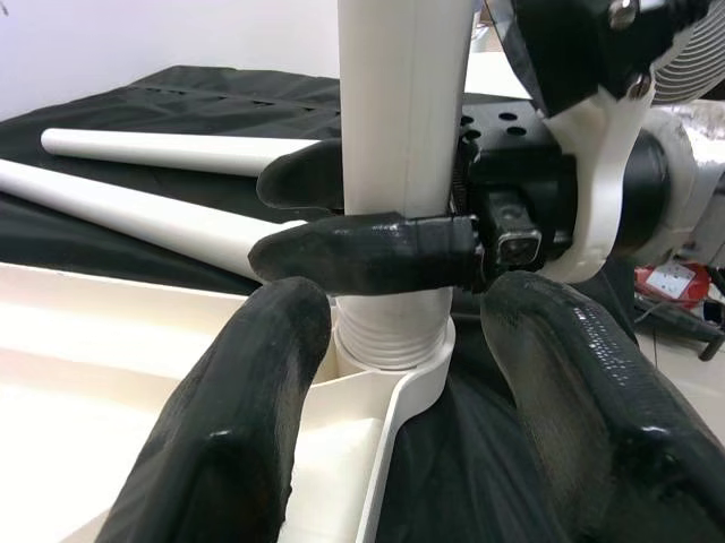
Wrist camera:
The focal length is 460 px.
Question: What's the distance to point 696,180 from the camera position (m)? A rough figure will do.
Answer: 0.13m

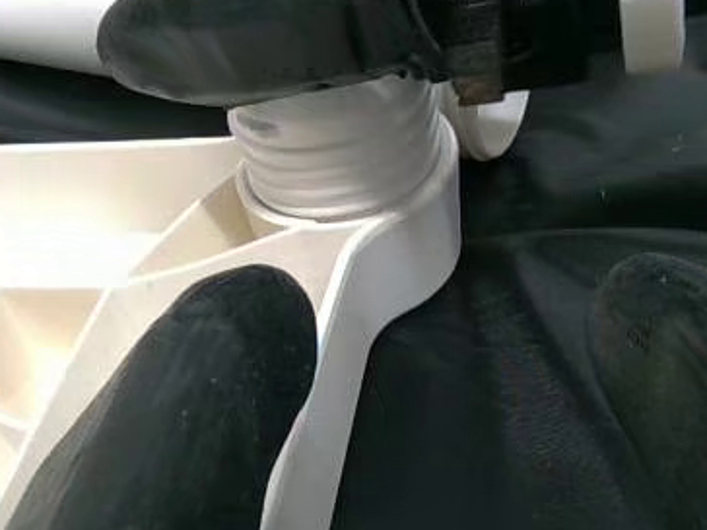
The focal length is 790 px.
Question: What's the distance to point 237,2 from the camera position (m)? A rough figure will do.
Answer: 0.13m

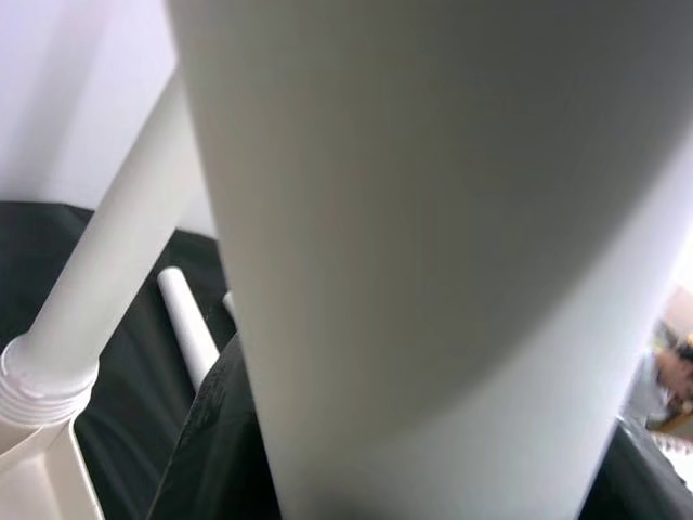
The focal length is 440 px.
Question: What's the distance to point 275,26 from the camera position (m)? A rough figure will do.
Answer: 0.04m

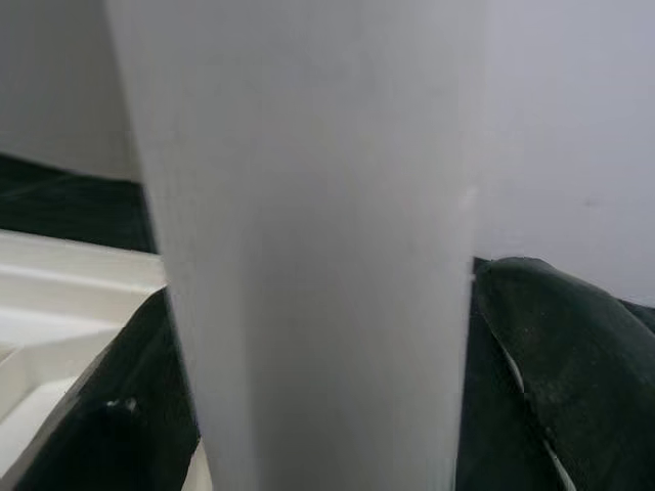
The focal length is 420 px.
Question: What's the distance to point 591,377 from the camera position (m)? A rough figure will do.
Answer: 0.06m

